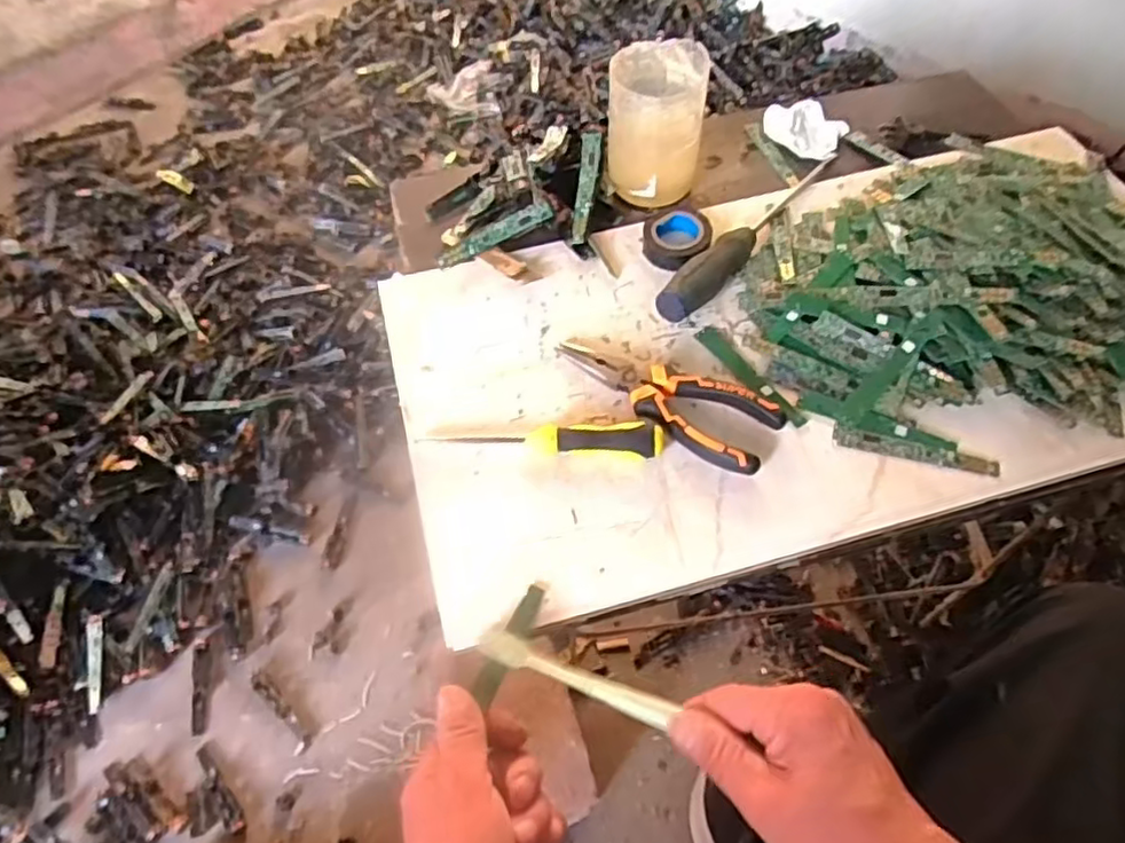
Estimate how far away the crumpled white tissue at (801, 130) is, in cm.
65.7
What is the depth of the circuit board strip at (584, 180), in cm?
59.4
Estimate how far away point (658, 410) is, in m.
0.483
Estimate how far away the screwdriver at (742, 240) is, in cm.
57.3
